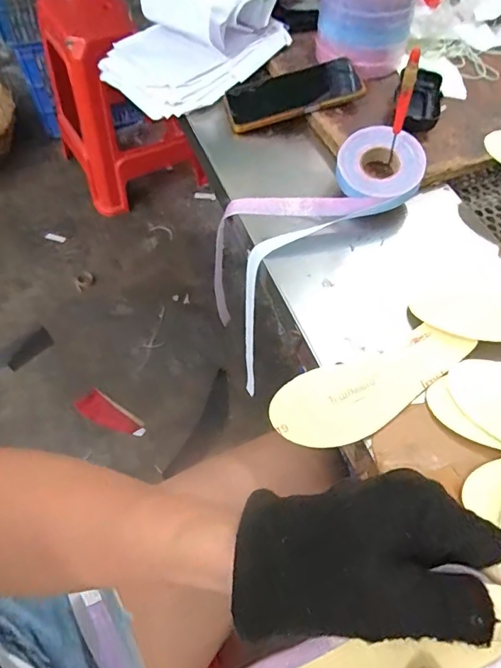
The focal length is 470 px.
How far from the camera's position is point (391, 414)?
14.35 inches

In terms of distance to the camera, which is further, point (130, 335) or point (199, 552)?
point (130, 335)

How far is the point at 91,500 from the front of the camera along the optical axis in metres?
0.247

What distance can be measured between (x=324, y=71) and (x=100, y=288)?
916 mm

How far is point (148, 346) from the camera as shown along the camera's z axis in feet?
4.058

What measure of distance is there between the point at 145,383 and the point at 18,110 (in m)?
1.096

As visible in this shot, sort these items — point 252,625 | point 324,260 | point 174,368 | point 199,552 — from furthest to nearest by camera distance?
point 174,368
point 324,260
point 199,552
point 252,625

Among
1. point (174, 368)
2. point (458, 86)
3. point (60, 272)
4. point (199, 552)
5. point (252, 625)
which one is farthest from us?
point (60, 272)

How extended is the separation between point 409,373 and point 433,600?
9.12 inches

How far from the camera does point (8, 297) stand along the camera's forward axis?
4.368 ft

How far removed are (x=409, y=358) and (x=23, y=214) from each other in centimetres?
141.0

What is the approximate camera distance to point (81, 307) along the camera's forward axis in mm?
1309

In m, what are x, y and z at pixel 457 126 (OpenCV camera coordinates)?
(0.247, -0.247, 0.553)

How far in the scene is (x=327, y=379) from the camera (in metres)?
0.379

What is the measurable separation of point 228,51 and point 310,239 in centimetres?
32.7

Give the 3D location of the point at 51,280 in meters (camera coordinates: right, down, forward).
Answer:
(-0.564, -0.153, 1.359)

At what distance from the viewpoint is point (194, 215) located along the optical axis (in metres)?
1.517

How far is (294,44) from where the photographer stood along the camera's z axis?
648 millimetres

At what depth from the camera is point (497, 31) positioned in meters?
0.677

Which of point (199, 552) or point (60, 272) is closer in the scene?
point (199, 552)

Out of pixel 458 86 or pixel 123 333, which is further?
pixel 123 333

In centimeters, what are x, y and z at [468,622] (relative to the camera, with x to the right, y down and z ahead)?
(7.8, 10.4, 16.6)

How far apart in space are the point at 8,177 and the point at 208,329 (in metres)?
0.866
